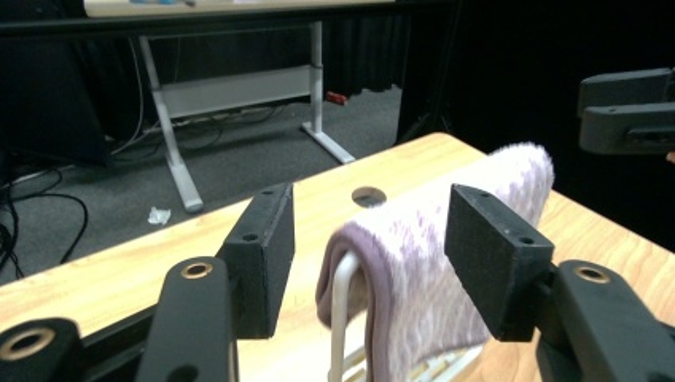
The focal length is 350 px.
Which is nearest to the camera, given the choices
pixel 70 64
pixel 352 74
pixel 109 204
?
pixel 70 64

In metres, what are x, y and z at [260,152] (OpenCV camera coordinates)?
(-0.400, -0.204, 1.777)

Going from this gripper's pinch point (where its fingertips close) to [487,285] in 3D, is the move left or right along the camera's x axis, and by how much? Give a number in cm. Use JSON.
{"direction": "right", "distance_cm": 2.6}

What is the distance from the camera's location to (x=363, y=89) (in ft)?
8.343

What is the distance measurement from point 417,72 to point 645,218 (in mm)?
923

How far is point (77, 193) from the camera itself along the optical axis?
144.9 centimetres

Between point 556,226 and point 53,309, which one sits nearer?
point 53,309

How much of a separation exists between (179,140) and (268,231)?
1959 mm

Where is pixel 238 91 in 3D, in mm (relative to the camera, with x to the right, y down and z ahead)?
(-470, -470, 1620)

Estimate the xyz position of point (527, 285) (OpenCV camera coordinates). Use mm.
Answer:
(40, 20, 72)

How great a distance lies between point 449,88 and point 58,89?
1.488m

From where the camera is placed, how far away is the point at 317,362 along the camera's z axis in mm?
303

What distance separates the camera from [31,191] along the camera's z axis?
56.76 inches

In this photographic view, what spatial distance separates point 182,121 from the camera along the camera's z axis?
1.938 metres

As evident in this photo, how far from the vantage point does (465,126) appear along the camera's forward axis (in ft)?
4.948

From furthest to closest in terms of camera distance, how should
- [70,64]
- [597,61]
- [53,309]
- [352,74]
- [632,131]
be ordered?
1. [352,74]
2. [70,64]
3. [597,61]
4. [53,309]
5. [632,131]

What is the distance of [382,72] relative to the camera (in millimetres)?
2507

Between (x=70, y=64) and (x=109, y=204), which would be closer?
(x=70, y=64)

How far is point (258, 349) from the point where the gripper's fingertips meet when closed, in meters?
0.252

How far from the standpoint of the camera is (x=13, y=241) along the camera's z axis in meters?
1.215

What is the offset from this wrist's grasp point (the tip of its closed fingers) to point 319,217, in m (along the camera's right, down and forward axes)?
(-0.034, 0.026, 0.341)

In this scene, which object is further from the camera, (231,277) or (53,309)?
(53,309)

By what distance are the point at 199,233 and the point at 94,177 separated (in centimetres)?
145.7

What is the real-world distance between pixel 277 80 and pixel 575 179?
1.319 meters

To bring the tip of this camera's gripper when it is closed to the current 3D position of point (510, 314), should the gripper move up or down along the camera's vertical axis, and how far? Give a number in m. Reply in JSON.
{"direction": "down", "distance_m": 0.019}

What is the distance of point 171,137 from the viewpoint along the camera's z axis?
1.504 meters

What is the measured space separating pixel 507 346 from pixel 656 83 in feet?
0.801
